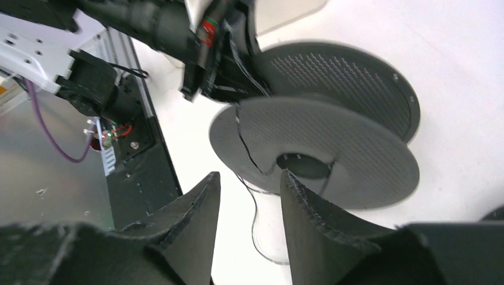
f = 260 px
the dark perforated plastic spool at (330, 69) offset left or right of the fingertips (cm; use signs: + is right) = +6.8
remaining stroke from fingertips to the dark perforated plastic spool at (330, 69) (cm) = 10.8
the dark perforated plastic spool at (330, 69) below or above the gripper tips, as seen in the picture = above
